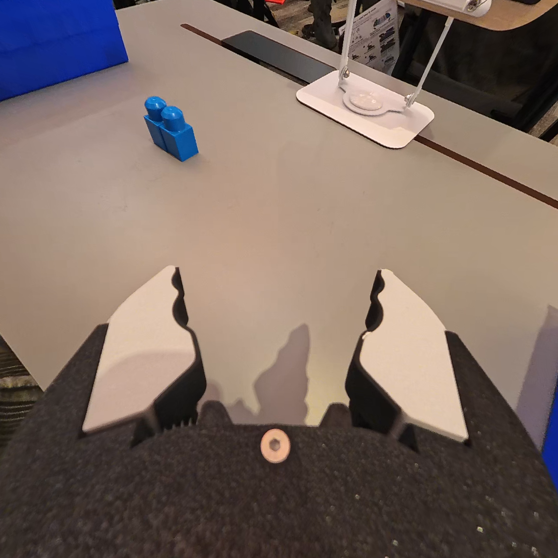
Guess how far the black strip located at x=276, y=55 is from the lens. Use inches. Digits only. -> 20.7
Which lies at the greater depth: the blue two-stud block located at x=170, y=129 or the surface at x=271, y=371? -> blue two-stud block located at x=170, y=129
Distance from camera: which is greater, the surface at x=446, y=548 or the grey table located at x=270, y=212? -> grey table located at x=270, y=212
